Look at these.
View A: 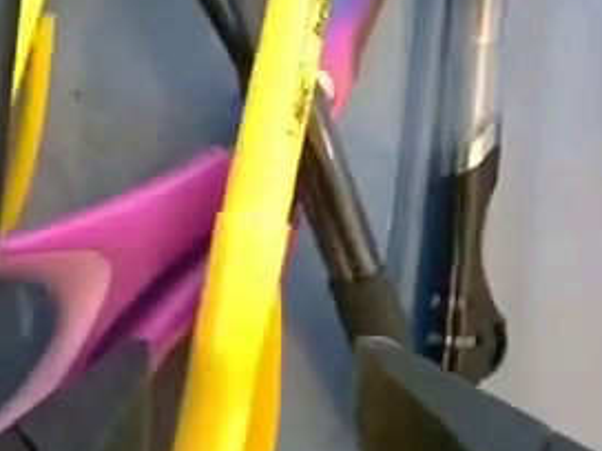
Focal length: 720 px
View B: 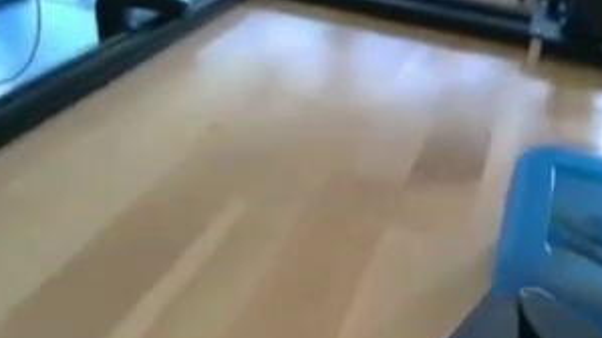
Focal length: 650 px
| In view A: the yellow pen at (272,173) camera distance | 106 millimeters |
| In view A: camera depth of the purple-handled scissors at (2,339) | 111 millimeters |
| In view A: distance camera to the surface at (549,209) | 179 millimeters |
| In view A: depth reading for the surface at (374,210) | 152 millimeters |
